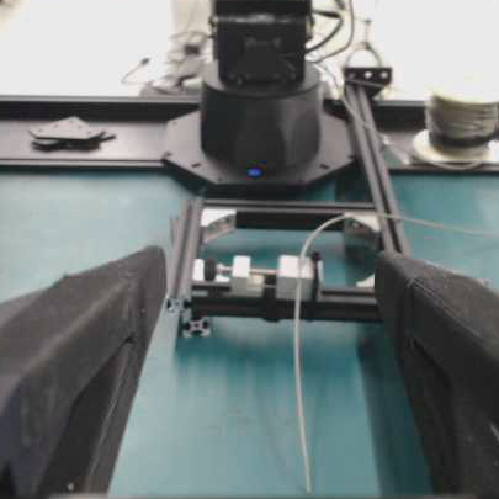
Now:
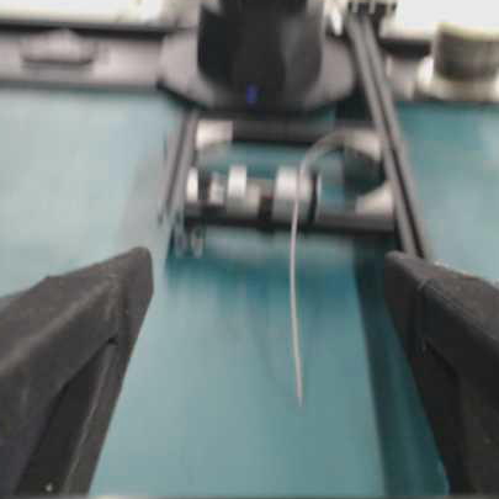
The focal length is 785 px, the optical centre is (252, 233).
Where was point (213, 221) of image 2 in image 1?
[220, 305]
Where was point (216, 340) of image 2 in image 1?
[225, 424]
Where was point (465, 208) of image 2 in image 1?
hidden
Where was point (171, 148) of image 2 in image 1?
[179, 227]
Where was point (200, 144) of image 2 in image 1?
[205, 224]
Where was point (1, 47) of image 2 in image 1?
[12, 131]
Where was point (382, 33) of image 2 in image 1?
[377, 101]
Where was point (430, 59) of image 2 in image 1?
[425, 126]
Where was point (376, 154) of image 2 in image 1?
[375, 225]
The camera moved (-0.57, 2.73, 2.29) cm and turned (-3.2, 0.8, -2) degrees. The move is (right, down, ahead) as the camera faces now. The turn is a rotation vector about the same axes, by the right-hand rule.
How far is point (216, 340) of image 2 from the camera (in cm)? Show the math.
In image 1: (225, 424)
Lens distortion: small
Without the rotation = (225, 424) rotated by (3.2, -0.8, 2) degrees = (209, 377)
Disparity in y = 377 - 340 = 37 px
Pixels from centre = 377 - 233 = 144 px
Depth = (focal length * move down - pixels from centre * move ahead) / disparity = (785 * 2.73 - 144 * 2.29) / 37 = (2143.05 - 329.76) / 37 = 1813.29 / 37 = 49.0 cm
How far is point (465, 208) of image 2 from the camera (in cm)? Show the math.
In image 1: hidden, so can't triangulate
Depth ≈ 63.2 cm
